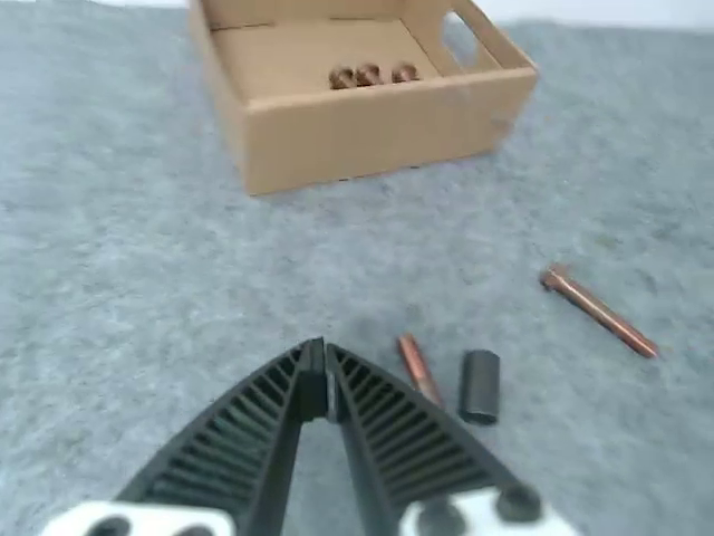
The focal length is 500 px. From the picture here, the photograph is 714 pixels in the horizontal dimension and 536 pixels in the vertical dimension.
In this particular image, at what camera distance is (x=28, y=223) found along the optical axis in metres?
0.28

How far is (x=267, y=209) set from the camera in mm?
311

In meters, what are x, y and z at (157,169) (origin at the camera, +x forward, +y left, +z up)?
(0.316, 0.124, 0.062)

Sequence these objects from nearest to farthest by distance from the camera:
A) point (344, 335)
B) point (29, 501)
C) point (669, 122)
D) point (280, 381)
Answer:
point (280, 381), point (29, 501), point (344, 335), point (669, 122)

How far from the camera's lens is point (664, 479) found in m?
0.25

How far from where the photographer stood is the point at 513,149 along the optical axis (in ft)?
1.24

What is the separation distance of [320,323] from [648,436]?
0.597 ft

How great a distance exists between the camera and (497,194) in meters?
0.35

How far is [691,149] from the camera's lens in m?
0.41

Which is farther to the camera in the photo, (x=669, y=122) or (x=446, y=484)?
(x=669, y=122)

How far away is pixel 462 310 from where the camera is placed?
0.29m

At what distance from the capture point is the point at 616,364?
0.29m

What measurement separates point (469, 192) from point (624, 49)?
28.8 cm

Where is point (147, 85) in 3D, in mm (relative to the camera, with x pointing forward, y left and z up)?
(360, 148, 130)

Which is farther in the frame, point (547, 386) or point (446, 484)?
point (547, 386)

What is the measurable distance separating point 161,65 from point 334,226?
19.2 centimetres

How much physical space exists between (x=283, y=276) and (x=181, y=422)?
9.3cm

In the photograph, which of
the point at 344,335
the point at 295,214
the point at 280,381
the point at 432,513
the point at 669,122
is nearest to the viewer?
the point at 432,513

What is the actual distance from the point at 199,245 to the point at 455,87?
0.582 feet

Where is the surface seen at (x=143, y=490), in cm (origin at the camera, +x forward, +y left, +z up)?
(7.6, 3.2, -3.3)

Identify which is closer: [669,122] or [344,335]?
[344,335]

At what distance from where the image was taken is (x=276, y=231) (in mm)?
302

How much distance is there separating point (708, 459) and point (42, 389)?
1.091 ft
